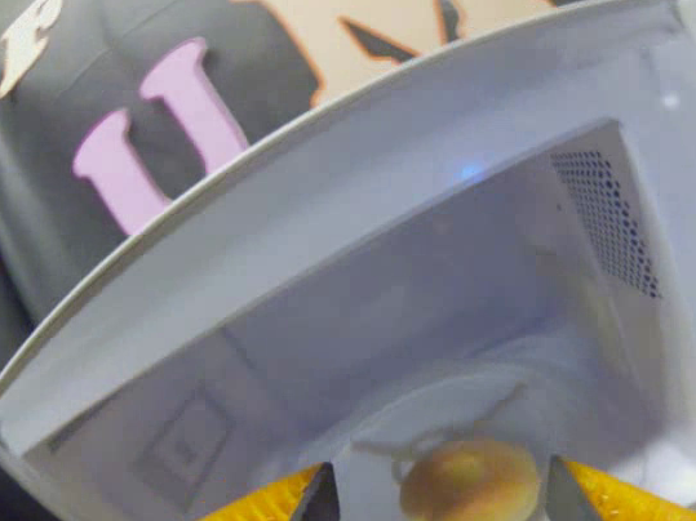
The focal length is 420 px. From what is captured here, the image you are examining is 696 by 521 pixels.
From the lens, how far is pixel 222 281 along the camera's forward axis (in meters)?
0.088

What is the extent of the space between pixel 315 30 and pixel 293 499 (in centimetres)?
53.4

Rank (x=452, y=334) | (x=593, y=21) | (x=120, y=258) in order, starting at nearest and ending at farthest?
(x=593, y=21)
(x=120, y=258)
(x=452, y=334)

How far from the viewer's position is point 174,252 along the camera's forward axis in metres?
0.087

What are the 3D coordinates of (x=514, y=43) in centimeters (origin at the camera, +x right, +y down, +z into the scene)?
(2.9, -4.9, 6.5)

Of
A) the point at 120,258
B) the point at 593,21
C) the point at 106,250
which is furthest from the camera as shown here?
the point at 106,250

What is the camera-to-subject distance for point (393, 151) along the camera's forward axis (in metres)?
0.076

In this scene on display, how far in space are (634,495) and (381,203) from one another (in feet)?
0.376

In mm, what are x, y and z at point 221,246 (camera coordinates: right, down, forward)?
(-27, -4, 85)

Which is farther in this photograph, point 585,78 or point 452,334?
point 452,334

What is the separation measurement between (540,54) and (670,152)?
0.131 feet

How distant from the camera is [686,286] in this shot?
0.272ft

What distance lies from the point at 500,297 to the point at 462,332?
0.045 m

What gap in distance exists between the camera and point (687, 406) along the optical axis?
10.6 cm

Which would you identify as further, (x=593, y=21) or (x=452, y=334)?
(x=452, y=334)

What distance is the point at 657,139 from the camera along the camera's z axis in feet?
0.228

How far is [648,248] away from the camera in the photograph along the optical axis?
0.093 metres

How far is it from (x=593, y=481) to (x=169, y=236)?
0.139 meters

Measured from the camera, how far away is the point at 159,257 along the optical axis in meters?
0.088

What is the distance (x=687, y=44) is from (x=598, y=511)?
13.8 centimetres

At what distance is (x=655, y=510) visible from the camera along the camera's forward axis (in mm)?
68

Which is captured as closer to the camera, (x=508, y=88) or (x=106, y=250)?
(x=508, y=88)

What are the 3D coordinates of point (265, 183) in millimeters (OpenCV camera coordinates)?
(-17, -17, 80)
